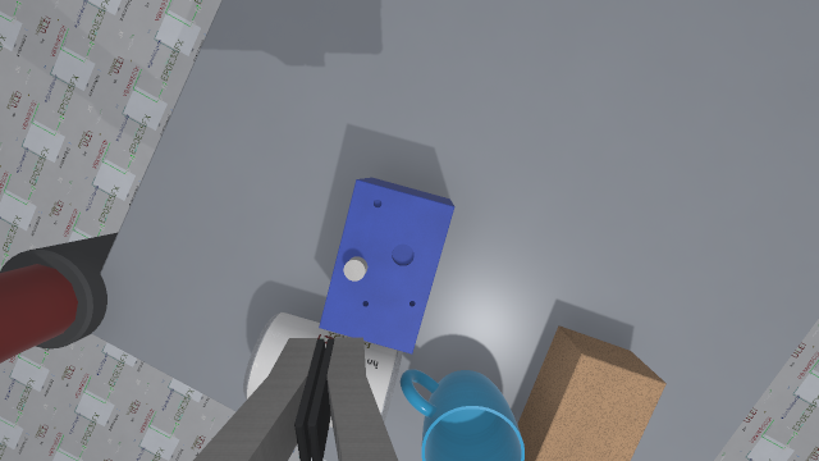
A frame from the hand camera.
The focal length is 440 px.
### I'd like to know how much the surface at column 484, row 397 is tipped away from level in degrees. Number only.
89

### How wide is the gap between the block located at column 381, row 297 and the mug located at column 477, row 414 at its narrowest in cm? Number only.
3.4

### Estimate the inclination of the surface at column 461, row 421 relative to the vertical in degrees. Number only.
90

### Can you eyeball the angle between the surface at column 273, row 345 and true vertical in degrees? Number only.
48

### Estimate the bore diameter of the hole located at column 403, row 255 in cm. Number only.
1.5

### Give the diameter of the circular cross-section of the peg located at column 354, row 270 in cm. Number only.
1.4

